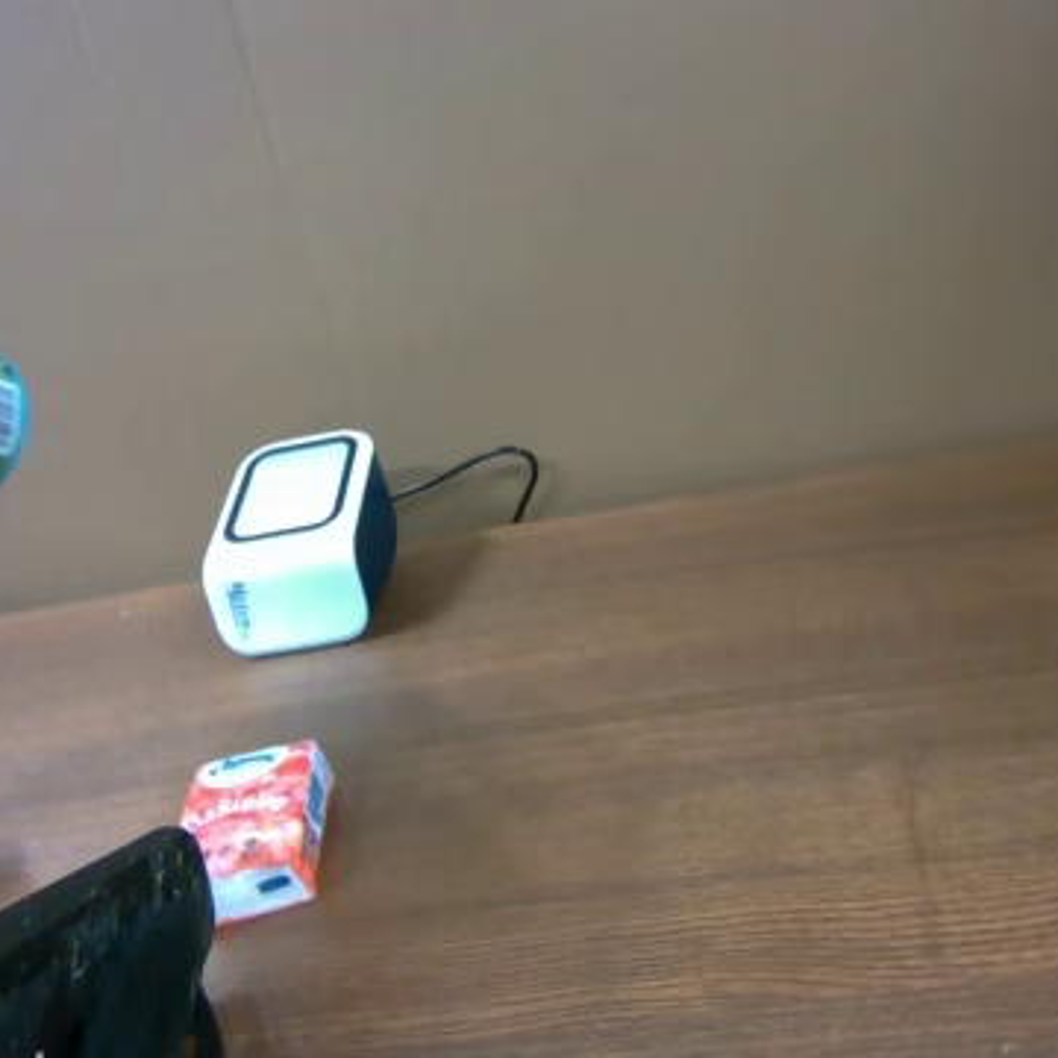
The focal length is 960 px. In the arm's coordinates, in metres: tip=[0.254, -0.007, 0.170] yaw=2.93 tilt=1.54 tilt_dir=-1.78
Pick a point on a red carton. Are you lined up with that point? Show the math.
Red carton: pixel (257, 792)
Spot straight below the gripper: below the picture
Gap right in the picture ≈ -0.197 m
Gap up in the picture ≈ 0.222 m
Picture right, in the arm's axes = (cos(yaw), sin(yaw)) = (cos(2.93), sin(2.93)) = (-0.978, 0.210)
Picture up, in the arm's axes = (-sin(yaw), cos(yaw)) = (-0.210, -0.978)
Move = gap right * picture right + gap up * picture up = -0.197 * (-0.978, 0.210) + 0.222 * (-0.210, -0.978) = (0.146, -0.258) m
New position = tip + move = (0.254, -0.007) + (0.146, -0.258) = (0.400, -0.265) m
Distance to move = sqrt(0.146^2 + (-0.258)^2) = 0.296 m
Lined up (within 0.02 m)? 0.296 >= 0.02, so no
